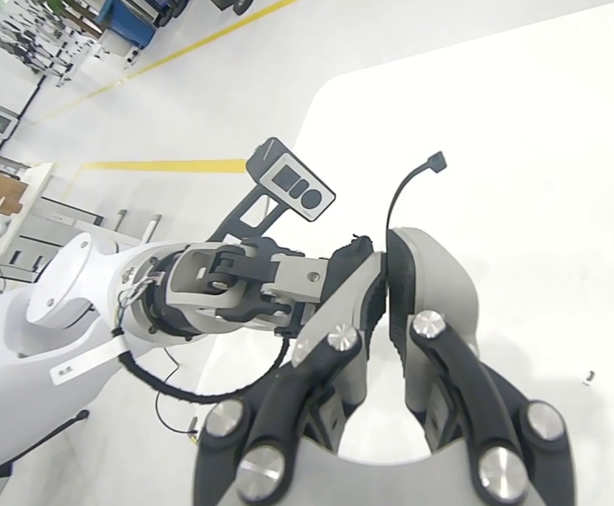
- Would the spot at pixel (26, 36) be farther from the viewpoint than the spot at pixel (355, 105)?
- Yes.
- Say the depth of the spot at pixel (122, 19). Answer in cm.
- Approximately 475 centimeters.
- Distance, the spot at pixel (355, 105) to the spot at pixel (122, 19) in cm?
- Approximately 554 centimeters.
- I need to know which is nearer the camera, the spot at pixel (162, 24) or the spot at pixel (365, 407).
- The spot at pixel (365, 407).
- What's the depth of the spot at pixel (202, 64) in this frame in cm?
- Approximately 346 centimeters.
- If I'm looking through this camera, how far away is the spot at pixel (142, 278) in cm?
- Approximately 24 centimeters.
